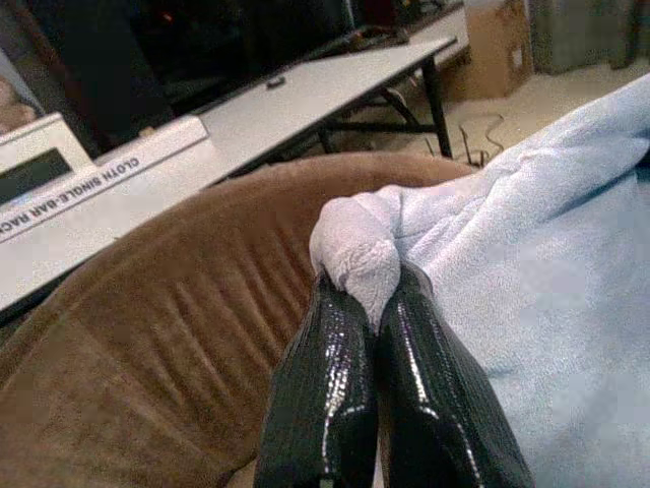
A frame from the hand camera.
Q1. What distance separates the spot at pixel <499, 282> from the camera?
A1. Roughly 11 cm.

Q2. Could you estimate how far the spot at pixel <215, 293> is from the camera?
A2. About 60 cm from the camera.

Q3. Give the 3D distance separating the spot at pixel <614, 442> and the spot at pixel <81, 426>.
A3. The distance is about 58 cm.

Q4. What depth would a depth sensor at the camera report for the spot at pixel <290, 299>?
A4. It's 61 cm away.

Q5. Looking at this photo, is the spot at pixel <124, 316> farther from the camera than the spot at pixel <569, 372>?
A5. yes

